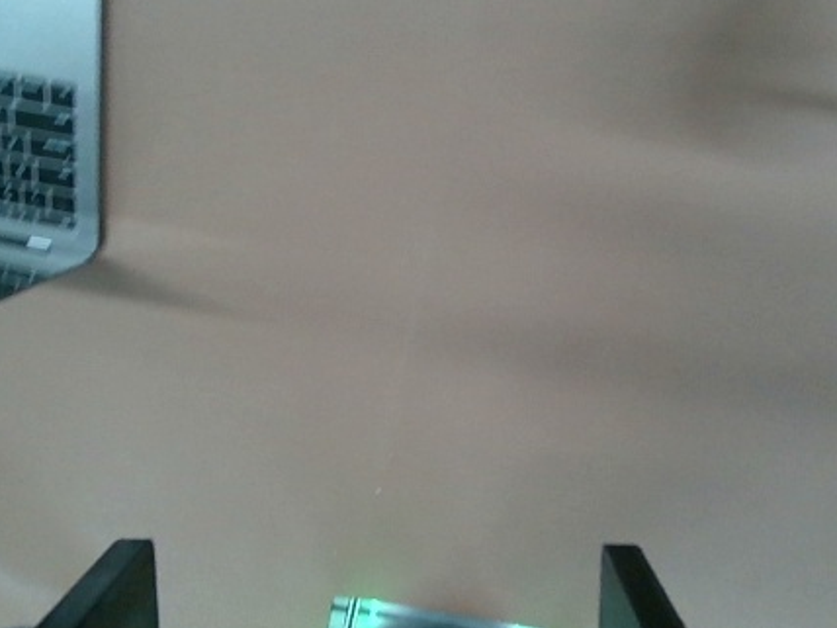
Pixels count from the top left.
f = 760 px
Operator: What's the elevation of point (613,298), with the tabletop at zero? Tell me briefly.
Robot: It's 0.000 meters up.
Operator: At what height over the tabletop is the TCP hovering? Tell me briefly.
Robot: The tips are 0.380 meters up.
